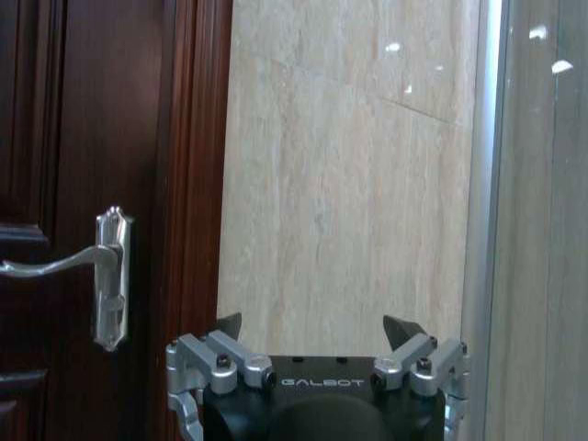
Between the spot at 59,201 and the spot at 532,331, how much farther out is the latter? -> around 12.7 centimeters
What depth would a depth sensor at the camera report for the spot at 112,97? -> around 38.6 centimeters
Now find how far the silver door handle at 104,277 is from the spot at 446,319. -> around 55.9 centimeters
